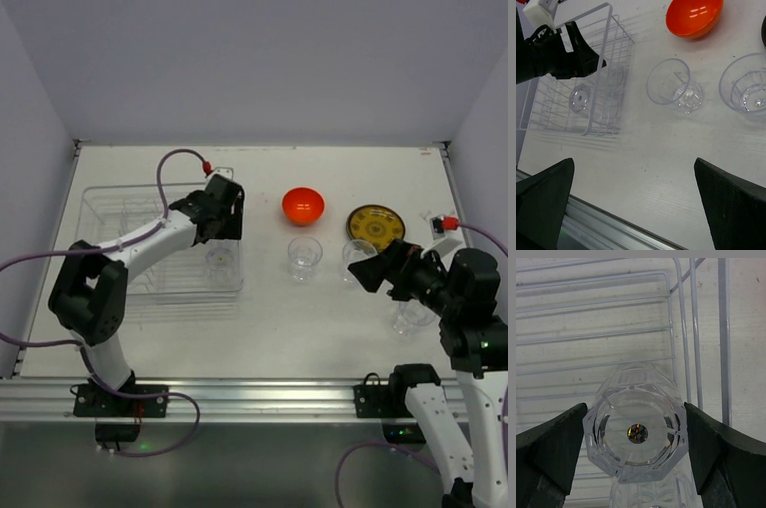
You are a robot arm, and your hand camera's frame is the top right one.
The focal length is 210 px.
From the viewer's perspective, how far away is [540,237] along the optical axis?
93 mm

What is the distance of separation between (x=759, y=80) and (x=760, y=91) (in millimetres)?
18

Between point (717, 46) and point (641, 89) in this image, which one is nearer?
point (717, 46)

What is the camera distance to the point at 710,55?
0.409m

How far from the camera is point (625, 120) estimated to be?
50.0 centimetres

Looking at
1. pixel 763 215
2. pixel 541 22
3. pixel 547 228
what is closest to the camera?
pixel 763 215

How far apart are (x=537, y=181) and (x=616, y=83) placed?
0.471 metres

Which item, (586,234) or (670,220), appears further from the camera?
(586,234)

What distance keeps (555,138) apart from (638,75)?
353mm

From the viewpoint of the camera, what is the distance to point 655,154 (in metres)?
0.434

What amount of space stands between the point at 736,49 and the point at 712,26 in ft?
0.201

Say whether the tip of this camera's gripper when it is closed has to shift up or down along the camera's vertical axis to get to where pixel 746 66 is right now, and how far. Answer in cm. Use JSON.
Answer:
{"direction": "up", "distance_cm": 10.7}

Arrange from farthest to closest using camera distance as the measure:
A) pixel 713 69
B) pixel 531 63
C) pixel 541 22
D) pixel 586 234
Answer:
pixel 586 234
pixel 713 69
pixel 541 22
pixel 531 63

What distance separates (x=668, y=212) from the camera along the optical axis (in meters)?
0.390

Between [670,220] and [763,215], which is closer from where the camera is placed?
[763,215]

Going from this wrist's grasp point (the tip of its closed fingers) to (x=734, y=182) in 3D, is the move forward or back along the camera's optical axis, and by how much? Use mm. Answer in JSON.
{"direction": "back", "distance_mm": 54}

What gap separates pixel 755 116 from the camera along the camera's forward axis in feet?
1.119

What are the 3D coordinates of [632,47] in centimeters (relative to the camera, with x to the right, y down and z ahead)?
(-2.3, -20.2, 53.8)

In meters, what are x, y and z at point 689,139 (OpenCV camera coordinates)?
(0.094, 0.029, 0.398)

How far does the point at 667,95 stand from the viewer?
0.437 m

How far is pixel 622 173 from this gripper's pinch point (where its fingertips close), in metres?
0.338

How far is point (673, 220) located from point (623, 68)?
38.1 centimetres

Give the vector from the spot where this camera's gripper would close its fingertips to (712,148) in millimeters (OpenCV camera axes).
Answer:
(134, 21, 221)

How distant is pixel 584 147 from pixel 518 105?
43.4cm

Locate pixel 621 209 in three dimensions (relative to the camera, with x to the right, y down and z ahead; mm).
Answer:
(-42, 190, 451)

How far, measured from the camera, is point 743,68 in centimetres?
31.1

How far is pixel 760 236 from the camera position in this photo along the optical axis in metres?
0.070
